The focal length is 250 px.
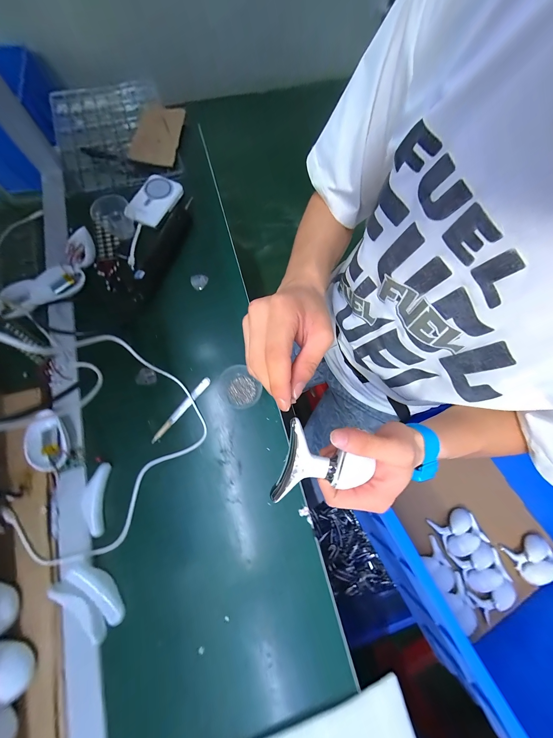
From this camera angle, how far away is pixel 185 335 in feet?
1.787

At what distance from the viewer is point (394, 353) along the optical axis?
306 mm

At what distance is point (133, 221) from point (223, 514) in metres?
0.546

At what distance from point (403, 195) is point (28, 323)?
565mm

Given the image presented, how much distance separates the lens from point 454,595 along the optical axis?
644 millimetres

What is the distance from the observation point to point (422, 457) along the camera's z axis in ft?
0.846

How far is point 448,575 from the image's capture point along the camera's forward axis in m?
0.661

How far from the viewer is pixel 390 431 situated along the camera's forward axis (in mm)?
237

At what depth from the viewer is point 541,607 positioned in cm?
63.3

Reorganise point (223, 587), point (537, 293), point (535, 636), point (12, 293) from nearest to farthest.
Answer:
point (537, 293) → point (223, 587) → point (12, 293) → point (535, 636)

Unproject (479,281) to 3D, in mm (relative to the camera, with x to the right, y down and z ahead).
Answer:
(166, -71, 201)

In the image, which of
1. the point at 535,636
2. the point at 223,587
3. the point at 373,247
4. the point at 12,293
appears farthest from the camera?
the point at 535,636

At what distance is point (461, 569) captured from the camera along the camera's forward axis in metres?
0.659

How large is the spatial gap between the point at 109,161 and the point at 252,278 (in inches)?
34.63

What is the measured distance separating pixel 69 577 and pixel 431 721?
36.03 inches

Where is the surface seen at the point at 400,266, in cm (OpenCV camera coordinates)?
(12.6, -10.4, 25.0)

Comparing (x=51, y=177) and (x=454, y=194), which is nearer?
(x=454, y=194)

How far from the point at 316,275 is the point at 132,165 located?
53.5 cm

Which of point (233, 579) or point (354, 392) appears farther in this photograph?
point (354, 392)

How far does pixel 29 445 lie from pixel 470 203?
1.833 feet

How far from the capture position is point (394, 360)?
31.8 centimetres

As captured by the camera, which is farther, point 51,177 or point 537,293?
point 51,177

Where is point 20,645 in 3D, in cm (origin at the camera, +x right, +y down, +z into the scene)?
(-30.3, 32.7, 29.1)
